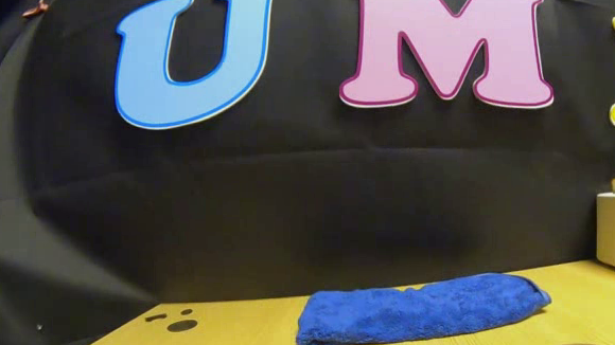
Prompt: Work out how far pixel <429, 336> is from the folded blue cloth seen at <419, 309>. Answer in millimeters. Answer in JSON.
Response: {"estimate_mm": 46}

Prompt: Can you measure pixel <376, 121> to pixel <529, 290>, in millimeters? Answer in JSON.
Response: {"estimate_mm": 353}

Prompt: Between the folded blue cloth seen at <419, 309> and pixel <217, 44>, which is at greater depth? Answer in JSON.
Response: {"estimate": "pixel <217, 44>"}

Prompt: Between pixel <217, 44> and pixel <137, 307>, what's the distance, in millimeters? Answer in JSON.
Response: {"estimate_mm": 554}

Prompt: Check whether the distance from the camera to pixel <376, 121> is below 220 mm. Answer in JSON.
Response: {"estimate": false}

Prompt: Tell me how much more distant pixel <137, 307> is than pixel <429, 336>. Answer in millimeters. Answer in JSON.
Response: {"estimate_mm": 275}

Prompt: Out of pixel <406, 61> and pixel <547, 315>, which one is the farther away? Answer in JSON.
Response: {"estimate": "pixel <406, 61>"}

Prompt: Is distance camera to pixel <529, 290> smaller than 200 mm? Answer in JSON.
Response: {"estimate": false}

